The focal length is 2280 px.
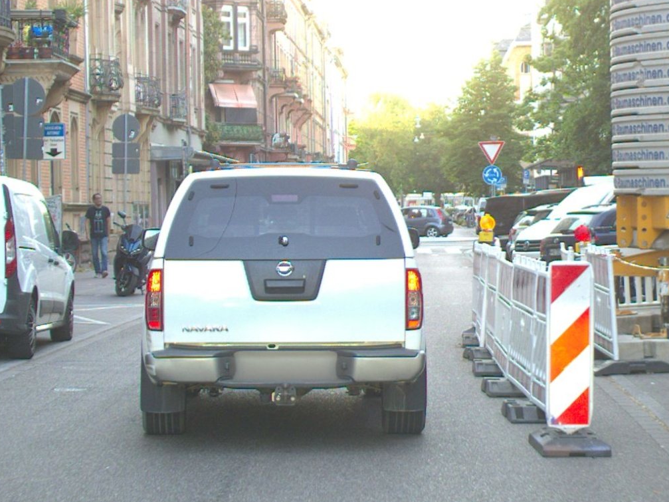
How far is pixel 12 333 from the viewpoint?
22.5 metres

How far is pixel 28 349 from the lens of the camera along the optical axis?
22.3m

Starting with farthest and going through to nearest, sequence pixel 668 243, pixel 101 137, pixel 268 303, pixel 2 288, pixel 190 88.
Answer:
pixel 190 88 → pixel 101 137 → pixel 668 243 → pixel 2 288 → pixel 268 303

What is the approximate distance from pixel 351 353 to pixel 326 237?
5.12 feet

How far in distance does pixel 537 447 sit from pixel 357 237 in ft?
6.41

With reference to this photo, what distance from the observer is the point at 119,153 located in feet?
188

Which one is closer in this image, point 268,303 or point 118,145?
point 268,303

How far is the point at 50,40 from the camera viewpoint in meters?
43.7

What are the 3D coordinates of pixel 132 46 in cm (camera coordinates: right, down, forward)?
(-524, -528, 5919)

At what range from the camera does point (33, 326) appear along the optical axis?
71.6 ft

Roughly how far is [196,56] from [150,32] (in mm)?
12428

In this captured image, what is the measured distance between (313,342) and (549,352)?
11.7 ft

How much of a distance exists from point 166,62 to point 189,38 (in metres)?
4.31

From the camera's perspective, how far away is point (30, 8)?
40.2 m

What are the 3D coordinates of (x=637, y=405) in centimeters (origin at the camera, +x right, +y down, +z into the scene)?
(236, 120, 1769)

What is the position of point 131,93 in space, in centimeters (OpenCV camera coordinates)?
(-501, -387, 5650)

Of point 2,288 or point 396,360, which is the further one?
point 2,288

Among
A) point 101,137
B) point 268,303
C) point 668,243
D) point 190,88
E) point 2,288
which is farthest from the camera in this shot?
point 190,88

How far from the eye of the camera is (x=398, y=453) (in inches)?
560

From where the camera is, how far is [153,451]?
46.6 feet

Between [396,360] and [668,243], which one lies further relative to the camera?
[668,243]

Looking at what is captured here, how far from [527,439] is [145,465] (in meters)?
2.79

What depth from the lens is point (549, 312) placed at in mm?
16671
